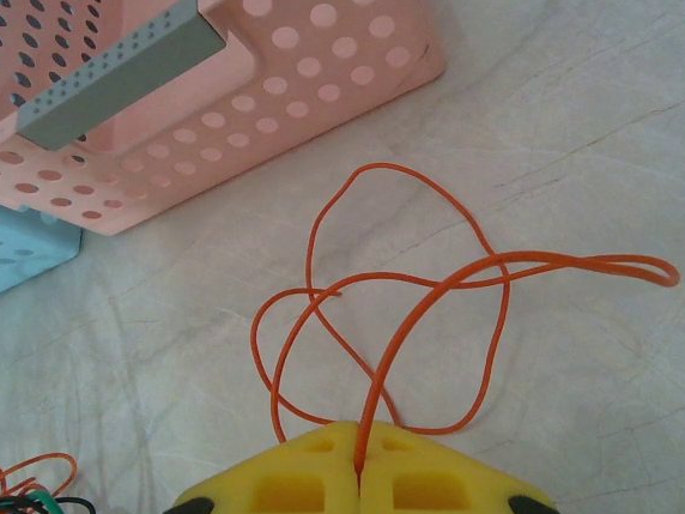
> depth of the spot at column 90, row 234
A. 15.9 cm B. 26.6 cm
B.
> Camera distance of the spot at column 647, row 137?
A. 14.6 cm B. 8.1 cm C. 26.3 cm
A.
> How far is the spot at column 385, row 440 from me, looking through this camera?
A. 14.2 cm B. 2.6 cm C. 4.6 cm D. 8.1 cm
D.
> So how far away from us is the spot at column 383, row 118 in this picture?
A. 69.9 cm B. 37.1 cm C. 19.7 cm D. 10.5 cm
C.
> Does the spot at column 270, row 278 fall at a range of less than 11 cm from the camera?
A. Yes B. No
B.
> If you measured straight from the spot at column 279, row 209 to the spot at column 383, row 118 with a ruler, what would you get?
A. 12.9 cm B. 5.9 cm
B.
